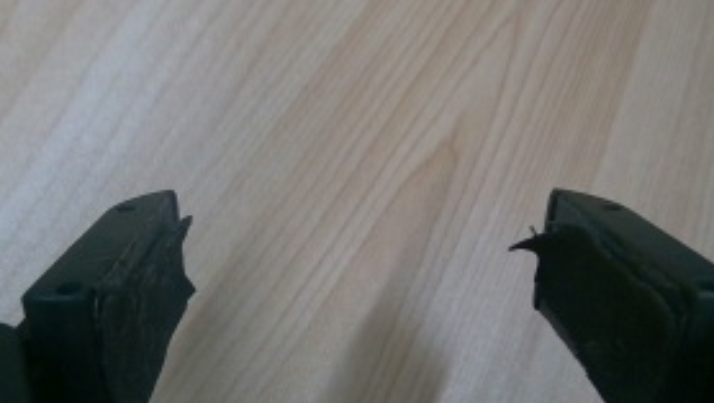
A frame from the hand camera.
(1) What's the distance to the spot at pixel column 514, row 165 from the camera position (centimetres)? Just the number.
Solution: 14.7
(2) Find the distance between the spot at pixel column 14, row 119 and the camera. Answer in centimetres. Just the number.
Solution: 11.7
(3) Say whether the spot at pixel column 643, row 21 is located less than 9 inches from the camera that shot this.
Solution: Yes.
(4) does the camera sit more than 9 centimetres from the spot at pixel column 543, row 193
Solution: Yes.
